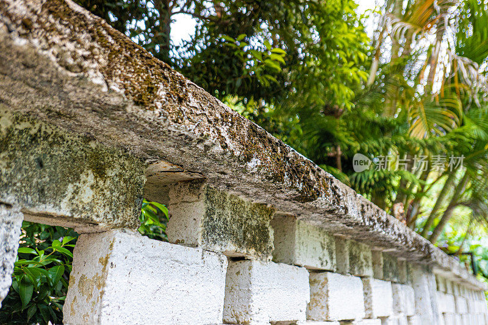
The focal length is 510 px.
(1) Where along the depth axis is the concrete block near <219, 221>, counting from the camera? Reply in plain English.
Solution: Its depth is about 976 millimeters.
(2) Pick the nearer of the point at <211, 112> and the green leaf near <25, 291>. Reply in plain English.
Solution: The point at <211, 112> is closer.
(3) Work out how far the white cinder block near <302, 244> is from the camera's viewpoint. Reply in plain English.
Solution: The camera is 1197 millimeters from the white cinder block near <302, 244>.
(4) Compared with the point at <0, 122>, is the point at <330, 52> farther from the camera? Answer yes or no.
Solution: Yes
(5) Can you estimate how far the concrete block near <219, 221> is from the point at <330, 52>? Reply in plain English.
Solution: 791 millimeters or so.
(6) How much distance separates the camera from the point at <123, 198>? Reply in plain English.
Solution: Looks like 852 millimeters.
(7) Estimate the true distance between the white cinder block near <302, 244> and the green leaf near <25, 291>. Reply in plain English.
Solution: Looks like 600 millimeters.
